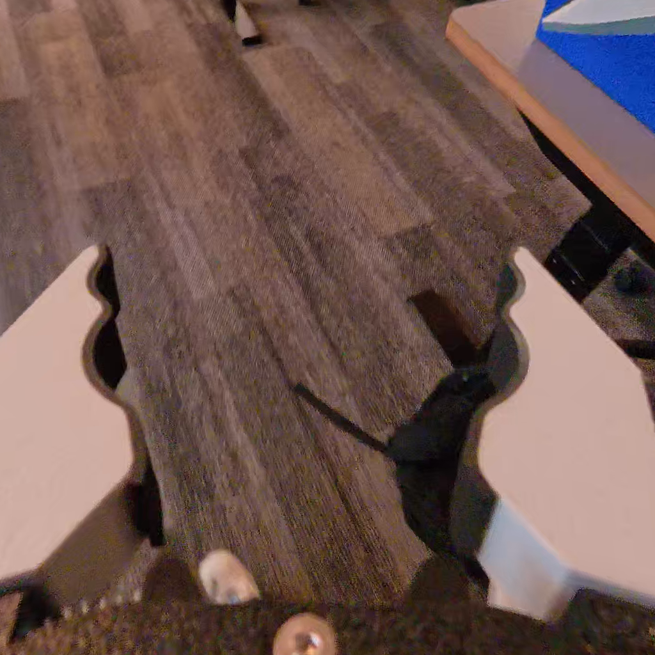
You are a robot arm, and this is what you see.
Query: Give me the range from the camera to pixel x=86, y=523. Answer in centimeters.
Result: 6.6
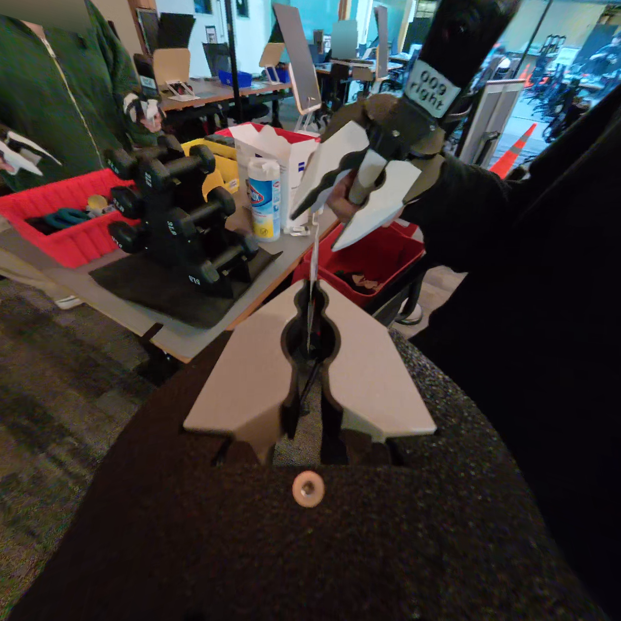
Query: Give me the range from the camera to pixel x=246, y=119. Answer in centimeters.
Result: 299.8
